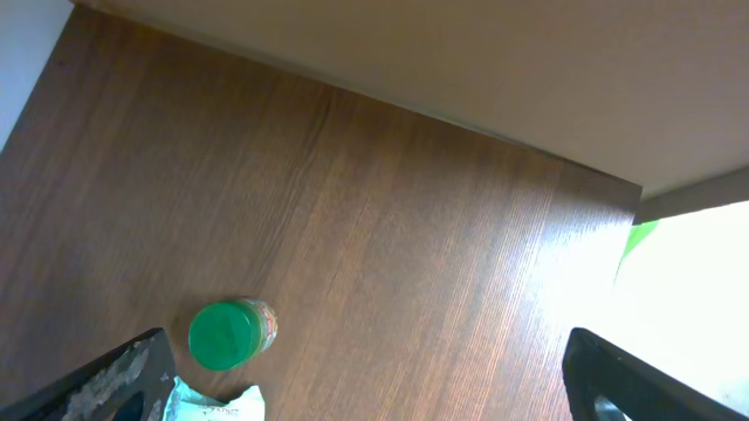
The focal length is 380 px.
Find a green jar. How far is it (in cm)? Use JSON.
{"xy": [235, 325], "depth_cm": 37.3}
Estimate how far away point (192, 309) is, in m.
0.46
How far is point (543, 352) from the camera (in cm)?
42.8
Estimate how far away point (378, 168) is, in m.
0.47
